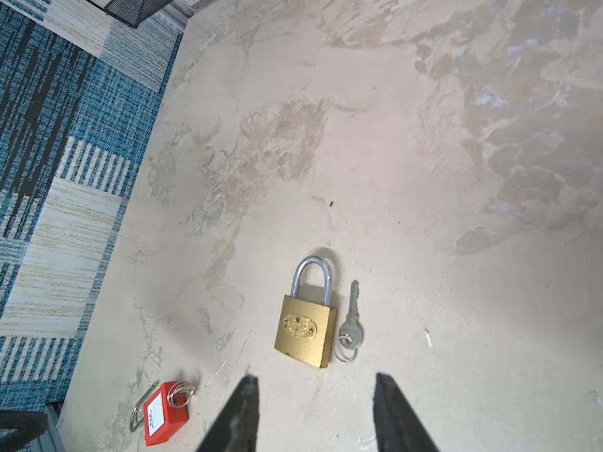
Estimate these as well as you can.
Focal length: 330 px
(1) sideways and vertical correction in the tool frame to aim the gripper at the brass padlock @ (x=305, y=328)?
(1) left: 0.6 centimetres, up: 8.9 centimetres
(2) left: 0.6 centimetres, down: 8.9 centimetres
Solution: (2)
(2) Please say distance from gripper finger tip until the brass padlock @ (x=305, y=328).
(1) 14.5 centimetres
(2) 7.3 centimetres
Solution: (1)
